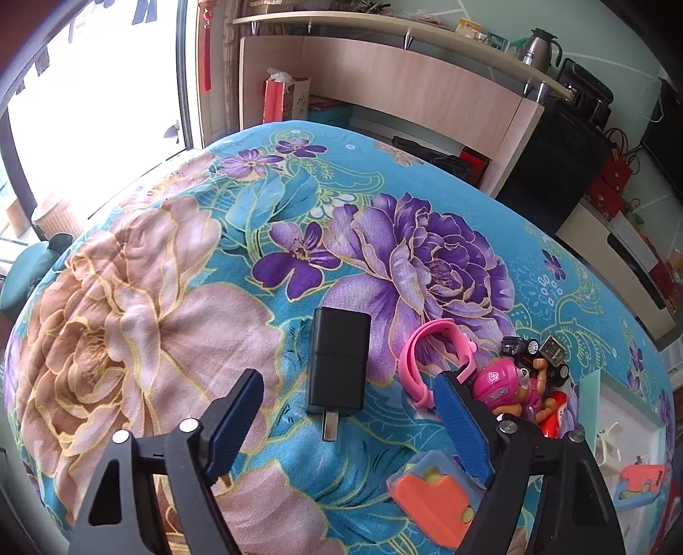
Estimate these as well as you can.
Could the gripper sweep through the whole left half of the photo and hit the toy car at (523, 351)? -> No.
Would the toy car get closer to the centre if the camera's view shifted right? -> Yes.
